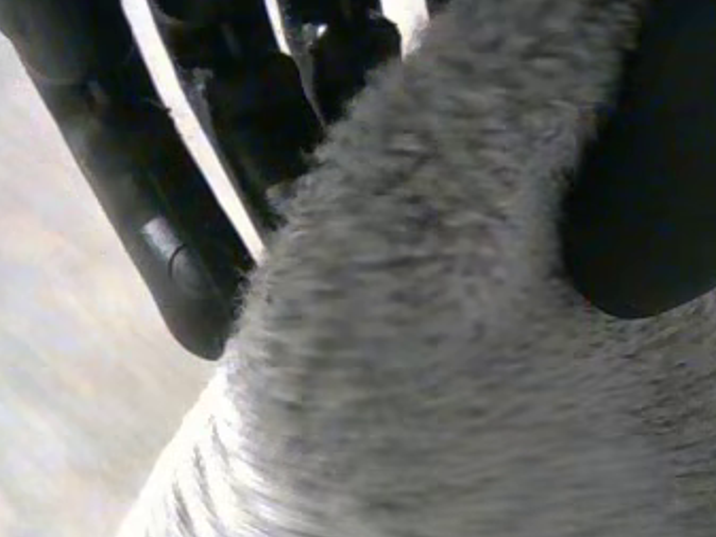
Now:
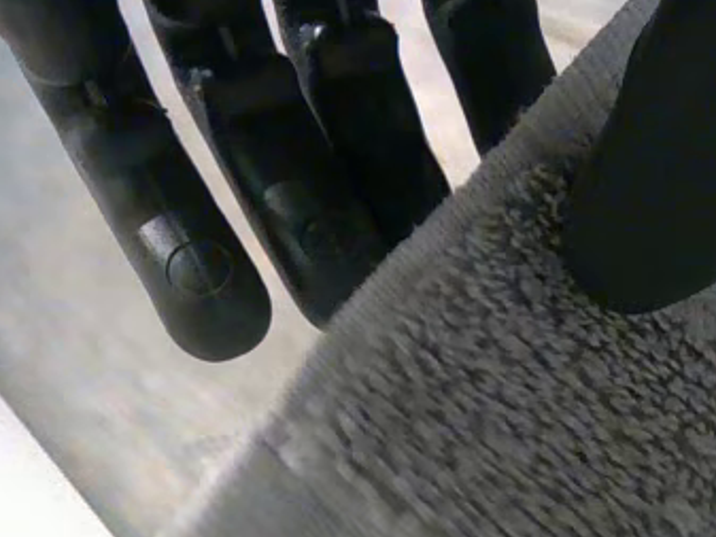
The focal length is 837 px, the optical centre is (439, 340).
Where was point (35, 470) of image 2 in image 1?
out of view
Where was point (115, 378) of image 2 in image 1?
out of view
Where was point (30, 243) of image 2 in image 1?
out of view
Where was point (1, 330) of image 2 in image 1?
out of view
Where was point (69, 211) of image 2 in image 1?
out of view
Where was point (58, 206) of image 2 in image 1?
out of view
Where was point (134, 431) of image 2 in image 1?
out of view
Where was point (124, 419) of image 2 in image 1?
out of view
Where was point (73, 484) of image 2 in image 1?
out of view
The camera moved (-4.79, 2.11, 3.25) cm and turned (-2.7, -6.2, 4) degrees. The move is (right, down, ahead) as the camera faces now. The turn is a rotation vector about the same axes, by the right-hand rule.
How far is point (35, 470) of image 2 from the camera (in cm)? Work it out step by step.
Match in image 1: out of view, so can't triangulate
Estimated depth ≈ 78.8 cm
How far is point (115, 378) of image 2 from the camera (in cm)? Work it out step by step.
Match in image 1: out of view, so can't triangulate
Estimated depth ≈ 78.3 cm
